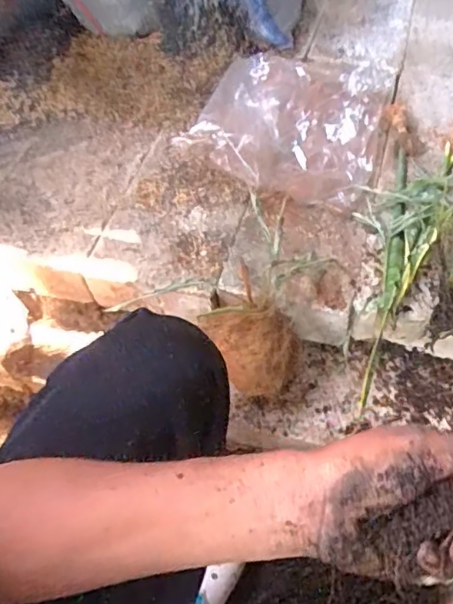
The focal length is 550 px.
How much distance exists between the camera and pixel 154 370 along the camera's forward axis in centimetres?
45.8

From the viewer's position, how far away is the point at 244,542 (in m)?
0.330

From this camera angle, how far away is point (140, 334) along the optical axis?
455 mm

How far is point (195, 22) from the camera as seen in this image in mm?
1053

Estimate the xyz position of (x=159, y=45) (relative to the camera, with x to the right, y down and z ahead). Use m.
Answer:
(-0.123, -0.504, 1.060)

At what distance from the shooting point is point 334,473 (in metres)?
0.313

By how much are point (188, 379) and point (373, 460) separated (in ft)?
0.623

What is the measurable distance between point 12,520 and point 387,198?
0.695 m

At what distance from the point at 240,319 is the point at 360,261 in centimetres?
21.0

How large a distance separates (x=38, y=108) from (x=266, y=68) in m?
0.424

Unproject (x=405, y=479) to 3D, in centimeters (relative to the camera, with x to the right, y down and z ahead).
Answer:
(10.0, 9.5, 29.7)

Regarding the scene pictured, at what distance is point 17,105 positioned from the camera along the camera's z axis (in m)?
1.048

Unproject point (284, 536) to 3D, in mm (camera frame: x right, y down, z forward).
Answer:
(37, 128, 323)

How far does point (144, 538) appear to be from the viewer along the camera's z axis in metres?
0.343

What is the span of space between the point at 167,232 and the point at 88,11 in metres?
0.531

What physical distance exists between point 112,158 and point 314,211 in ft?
1.183

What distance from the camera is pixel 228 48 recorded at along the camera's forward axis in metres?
1.058

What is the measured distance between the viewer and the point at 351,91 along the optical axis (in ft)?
3.266
